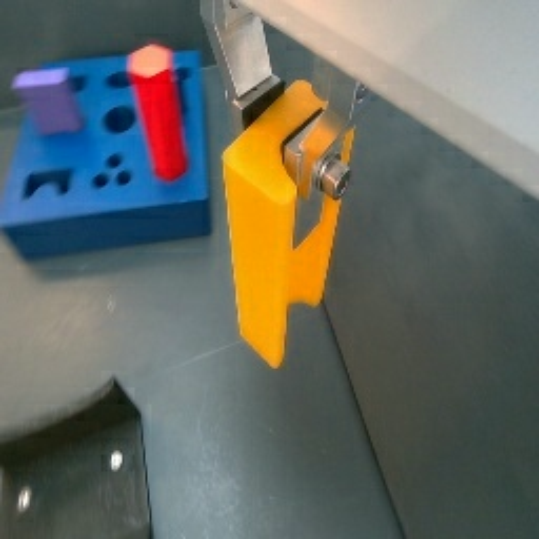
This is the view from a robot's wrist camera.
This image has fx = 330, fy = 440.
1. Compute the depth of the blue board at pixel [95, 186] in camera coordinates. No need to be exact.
15 in
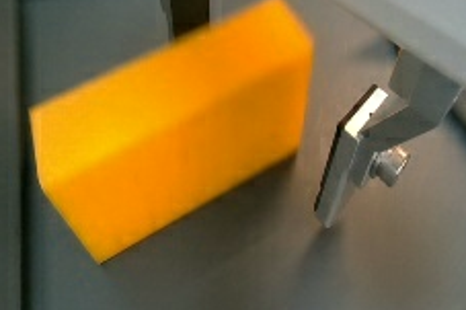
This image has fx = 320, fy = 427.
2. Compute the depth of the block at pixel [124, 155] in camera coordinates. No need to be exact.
4 in
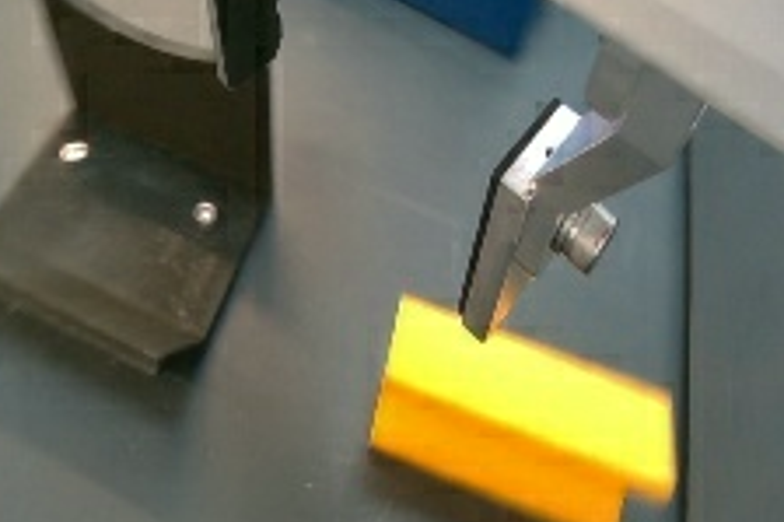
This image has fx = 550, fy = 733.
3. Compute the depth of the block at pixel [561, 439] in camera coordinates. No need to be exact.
7 in
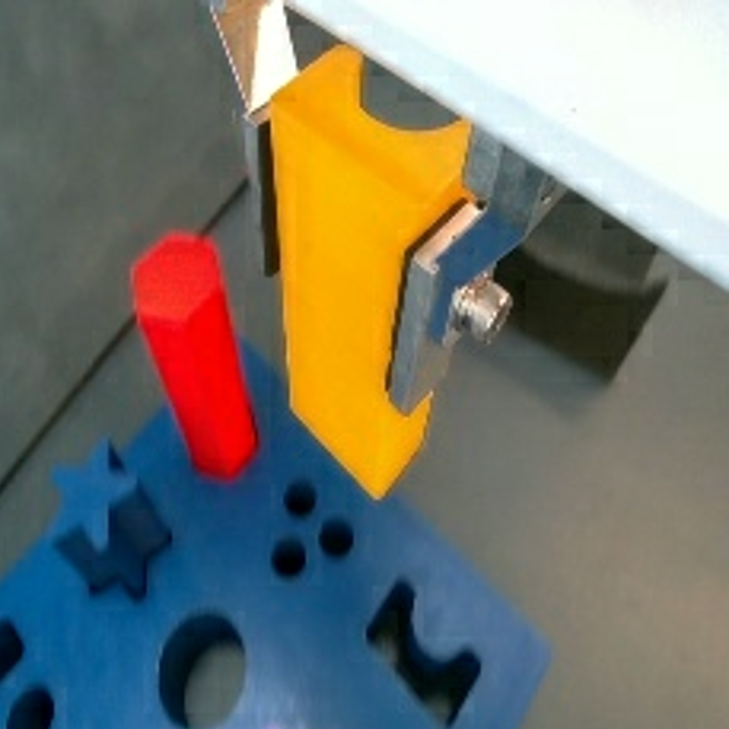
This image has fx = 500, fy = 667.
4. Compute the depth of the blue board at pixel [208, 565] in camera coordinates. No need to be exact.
10 in
